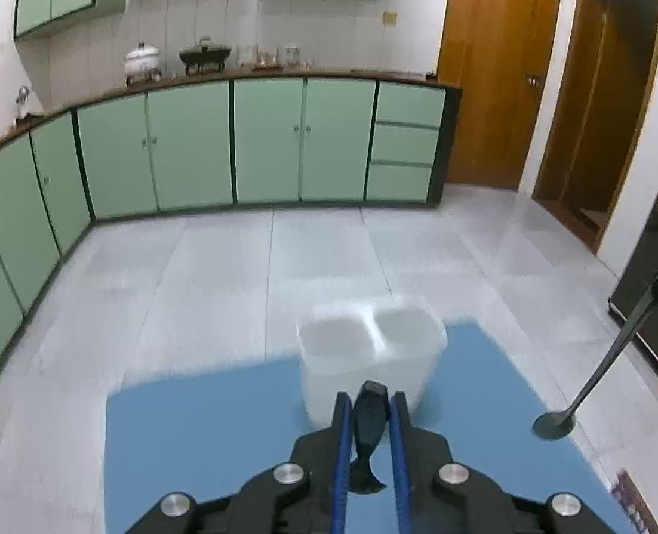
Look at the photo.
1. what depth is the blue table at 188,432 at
15.1in
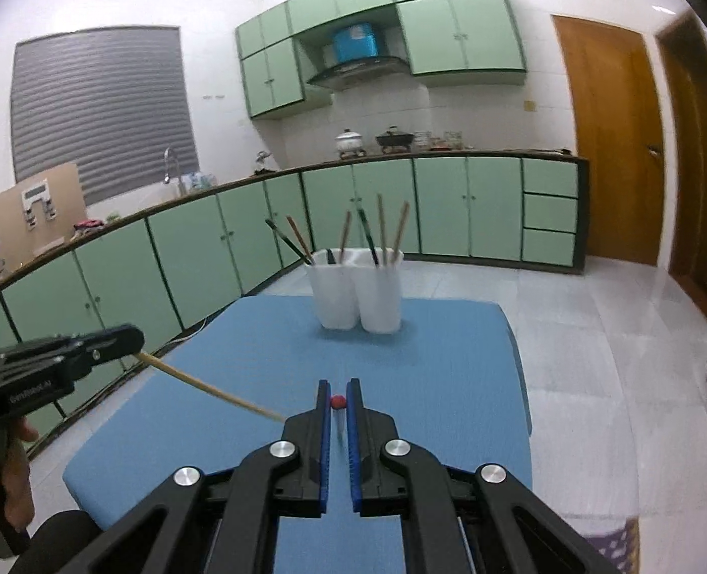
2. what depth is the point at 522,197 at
68.1in
